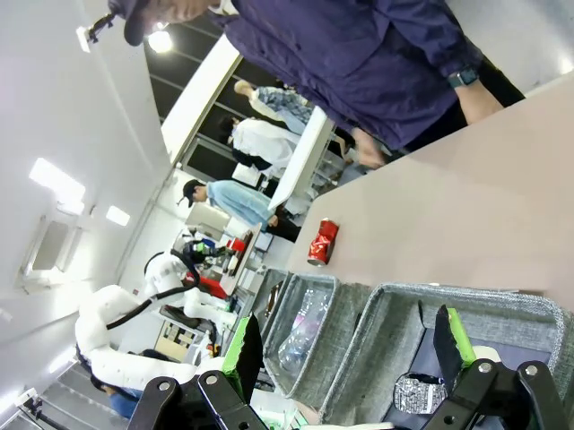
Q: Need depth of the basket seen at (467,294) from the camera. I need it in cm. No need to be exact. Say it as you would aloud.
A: twenty-six centimetres
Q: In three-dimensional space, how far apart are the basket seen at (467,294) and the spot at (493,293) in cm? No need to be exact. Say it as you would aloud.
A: three centimetres
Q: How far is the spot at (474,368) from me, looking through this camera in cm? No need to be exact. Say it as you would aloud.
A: eight centimetres
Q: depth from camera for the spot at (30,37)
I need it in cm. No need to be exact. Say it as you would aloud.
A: one hundred twenty-four centimetres
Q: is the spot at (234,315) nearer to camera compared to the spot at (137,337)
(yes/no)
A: yes
